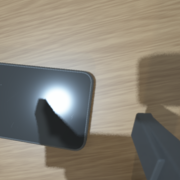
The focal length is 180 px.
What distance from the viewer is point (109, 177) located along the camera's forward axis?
0.517 feet

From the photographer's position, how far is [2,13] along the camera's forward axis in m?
0.168

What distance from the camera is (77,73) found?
0.153 metres

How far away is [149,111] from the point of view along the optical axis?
0.513ft

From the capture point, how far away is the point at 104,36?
160 millimetres

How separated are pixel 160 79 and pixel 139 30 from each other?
4.3cm

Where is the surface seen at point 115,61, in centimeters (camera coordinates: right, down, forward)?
(2.1, -2.4, 15.9)

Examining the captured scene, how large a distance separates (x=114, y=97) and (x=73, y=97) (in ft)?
0.114

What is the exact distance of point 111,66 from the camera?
15.9cm

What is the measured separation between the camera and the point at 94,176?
0.159 m

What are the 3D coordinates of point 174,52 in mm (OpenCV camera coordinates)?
(67, -30, 156)

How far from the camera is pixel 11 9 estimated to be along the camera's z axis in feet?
0.549

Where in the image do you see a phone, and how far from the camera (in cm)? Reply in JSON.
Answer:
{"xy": [22, 101], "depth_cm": 15.6}
